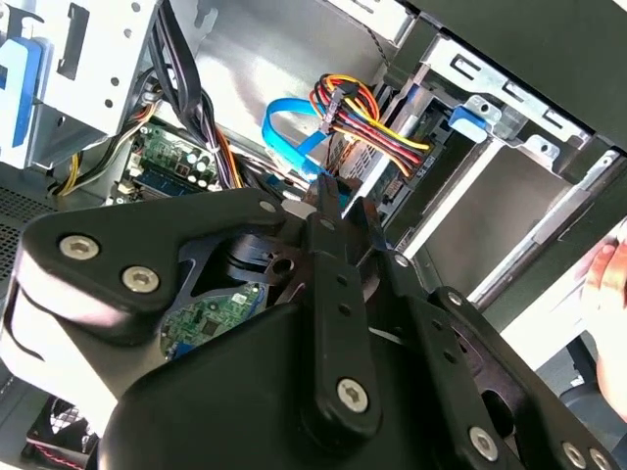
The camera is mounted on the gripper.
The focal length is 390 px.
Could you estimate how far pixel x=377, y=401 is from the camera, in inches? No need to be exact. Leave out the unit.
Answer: 3
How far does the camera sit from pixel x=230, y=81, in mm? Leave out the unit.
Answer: 312
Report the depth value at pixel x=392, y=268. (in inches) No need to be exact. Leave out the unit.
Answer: 5
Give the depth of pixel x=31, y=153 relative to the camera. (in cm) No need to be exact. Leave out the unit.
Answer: 18
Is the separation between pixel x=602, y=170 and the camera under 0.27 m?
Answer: Yes.
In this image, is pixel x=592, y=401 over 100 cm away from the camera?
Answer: No.
